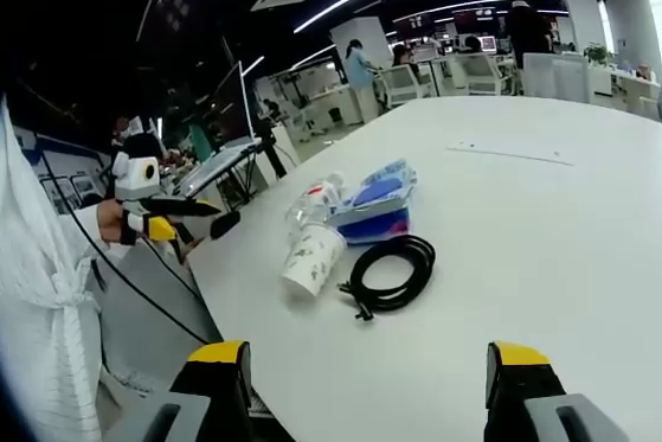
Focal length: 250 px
### The paper cup — how wide is it in reality, in centimetres?
~5.3 cm

### Measure longest side of the paper cup. (in centimetres)
~9.1 cm

